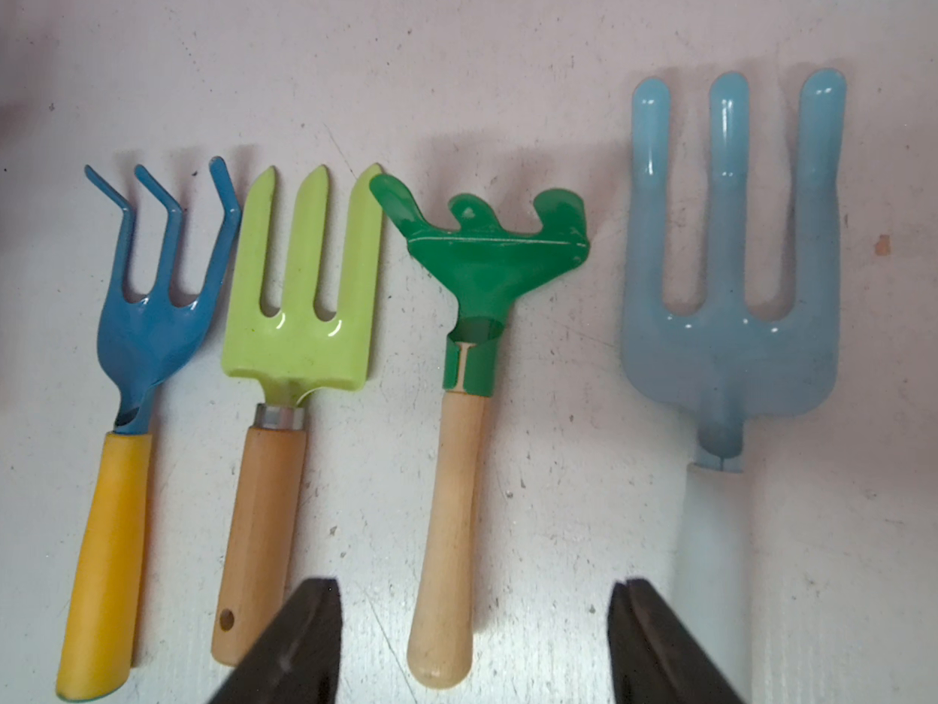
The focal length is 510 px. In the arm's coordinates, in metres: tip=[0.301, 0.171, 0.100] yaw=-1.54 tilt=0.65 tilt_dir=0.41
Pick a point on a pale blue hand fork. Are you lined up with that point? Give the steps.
Pale blue hand fork: pixel (731, 365)
Spot straight below the gripper: (559, 509)
Gap right in the image ≈ 0.056 m
Gap up in the image ≈ 0.047 m
Image right, in the arm's axes = (cos(yaw), sin(yaw)) = (cos(-1.54), sin(-1.54)) = (0.031, -1.000)
Image up, in the arm's axes = (-sin(yaw), cos(yaw)) = (1.000, 0.031)
Move = gap right · image right + gap up · image up = 0.056 · (0.031, -1.000) + 0.047 · (1.000, 0.031) = (0.049, -0.055) m
Goal = tip + move = (0.301, 0.171) + (0.049, -0.055) = (0.350, 0.116) m
Length of the move = √(0.049² + (-0.055)²) = 0.074 m
Lined up (within 0.02 m)? 0.074 ≥ 0.02, so no
